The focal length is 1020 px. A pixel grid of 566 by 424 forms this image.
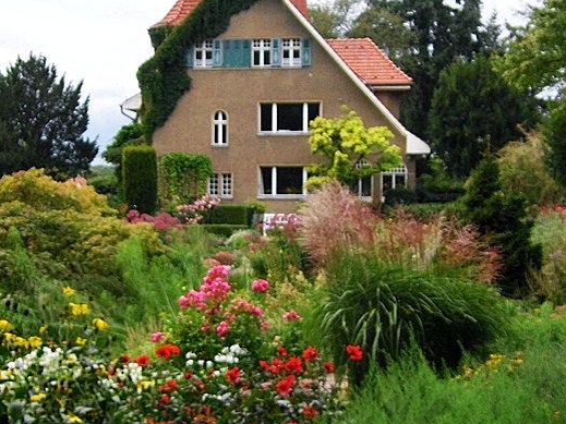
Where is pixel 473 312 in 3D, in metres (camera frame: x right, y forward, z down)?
(1.29, 6.95, 0.68)

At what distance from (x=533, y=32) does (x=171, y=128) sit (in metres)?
17.1

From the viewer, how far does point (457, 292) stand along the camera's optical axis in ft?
22.8

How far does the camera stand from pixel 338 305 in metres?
6.76

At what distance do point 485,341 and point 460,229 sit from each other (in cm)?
382

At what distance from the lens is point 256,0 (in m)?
31.3

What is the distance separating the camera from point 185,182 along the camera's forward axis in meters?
30.4

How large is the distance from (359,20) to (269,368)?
40.4 metres

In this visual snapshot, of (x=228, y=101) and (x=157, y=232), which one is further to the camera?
(x=228, y=101)

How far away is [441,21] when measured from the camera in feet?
147

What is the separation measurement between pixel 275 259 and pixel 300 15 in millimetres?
20306

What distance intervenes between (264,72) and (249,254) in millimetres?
19483

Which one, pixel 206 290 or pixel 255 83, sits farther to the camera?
pixel 255 83

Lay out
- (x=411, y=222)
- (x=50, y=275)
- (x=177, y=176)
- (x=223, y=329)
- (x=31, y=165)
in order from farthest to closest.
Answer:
1. (x=31, y=165)
2. (x=177, y=176)
3. (x=50, y=275)
4. (x=411, y=222)
5. (x=223, y=329)

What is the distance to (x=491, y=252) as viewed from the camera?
981 centimetres

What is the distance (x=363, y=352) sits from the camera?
21.3 ft

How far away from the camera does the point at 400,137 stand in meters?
31.2

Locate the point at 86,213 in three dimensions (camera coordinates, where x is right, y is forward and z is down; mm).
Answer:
(-2411, 12460, 13)

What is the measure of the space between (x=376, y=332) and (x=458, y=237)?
121 inches

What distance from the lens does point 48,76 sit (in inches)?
1574

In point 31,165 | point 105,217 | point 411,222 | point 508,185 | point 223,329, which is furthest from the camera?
point 31,165

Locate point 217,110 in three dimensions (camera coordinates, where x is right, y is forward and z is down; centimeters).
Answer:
(-200, 3124, -310)

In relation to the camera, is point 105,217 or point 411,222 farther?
point 105,217
